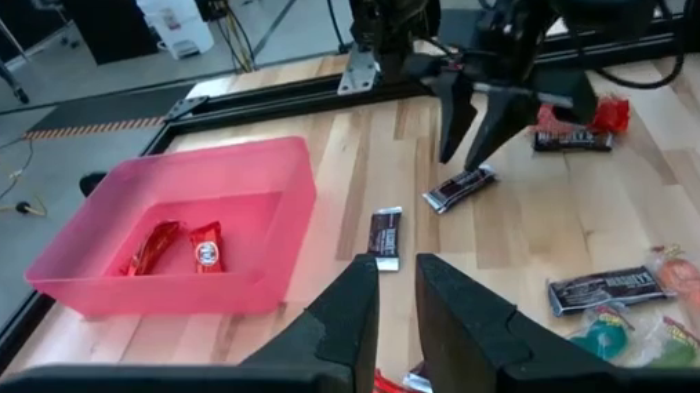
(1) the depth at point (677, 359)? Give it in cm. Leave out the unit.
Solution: 27.6
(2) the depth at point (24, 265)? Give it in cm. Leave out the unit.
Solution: 207.8
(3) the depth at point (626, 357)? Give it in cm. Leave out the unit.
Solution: 28.7
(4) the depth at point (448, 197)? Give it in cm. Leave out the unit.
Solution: 43.6
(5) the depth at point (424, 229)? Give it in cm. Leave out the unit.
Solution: 42.3
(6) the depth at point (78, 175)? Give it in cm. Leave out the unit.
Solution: 260.6
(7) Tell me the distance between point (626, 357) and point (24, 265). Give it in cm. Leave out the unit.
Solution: 247.4
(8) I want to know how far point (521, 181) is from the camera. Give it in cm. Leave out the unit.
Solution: 43.6
